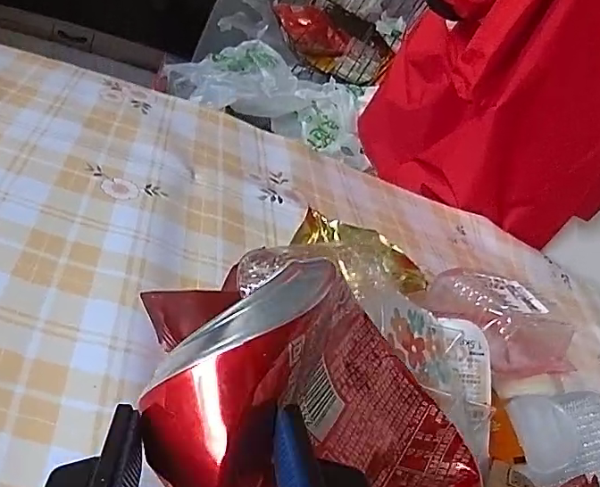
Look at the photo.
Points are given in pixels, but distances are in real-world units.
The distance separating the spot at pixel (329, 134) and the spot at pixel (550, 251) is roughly 58.0 cm.
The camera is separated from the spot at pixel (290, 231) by 46.9 cm.
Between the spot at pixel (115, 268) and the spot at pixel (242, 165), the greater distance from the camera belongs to the spot at pixel (242, 165).
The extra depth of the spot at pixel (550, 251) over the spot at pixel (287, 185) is 23.6 cm.
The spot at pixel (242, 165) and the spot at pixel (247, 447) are 43.7 cm apart.
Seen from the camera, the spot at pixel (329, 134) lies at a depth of 119.5 cm.
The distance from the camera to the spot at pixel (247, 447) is 10.8 cm.
